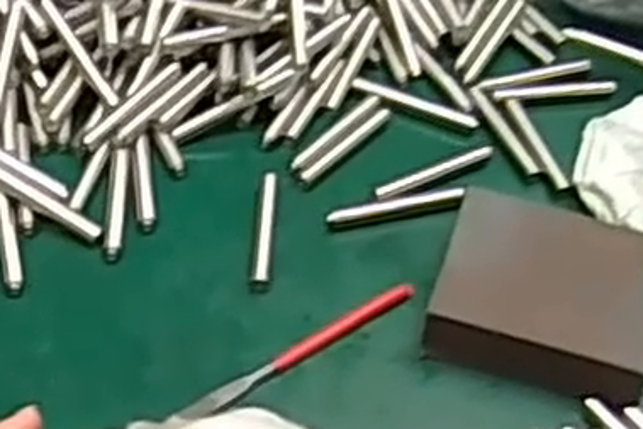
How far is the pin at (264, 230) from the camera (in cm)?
47.6
